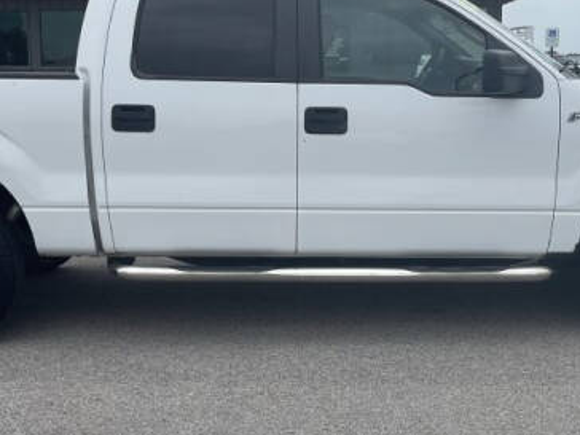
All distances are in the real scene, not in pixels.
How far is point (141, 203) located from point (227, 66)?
2.78 ft

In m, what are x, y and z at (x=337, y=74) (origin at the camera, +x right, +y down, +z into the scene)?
(0.24, -0.75, 5.63)

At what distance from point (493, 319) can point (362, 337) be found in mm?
875

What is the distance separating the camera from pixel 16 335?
19.6 ft

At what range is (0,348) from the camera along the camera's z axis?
18.8ft

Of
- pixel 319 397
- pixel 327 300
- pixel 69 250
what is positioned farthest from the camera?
pixel 327 300

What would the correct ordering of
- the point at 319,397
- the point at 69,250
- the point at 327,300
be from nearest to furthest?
1. the point at 319,397
2. the point at 69,250
3. the point at 327,300

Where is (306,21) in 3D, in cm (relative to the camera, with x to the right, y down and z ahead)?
(9, -103, 568)

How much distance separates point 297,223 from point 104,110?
1.15 m

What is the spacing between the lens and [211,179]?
18.4 feet

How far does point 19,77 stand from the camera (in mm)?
5562

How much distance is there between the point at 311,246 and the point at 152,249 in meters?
0.84

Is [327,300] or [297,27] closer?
[297,27]

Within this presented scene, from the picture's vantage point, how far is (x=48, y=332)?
6.04 metres

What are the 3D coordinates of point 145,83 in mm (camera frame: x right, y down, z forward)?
(-748, -694, 5592)

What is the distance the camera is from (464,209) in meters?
5.63

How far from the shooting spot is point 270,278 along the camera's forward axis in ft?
18.6

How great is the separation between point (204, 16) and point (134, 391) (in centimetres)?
201

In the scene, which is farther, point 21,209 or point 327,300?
point 327,300

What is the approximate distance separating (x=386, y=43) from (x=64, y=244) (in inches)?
78.3

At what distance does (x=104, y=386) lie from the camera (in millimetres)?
5030

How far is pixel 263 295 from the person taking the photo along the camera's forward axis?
22.7 ft
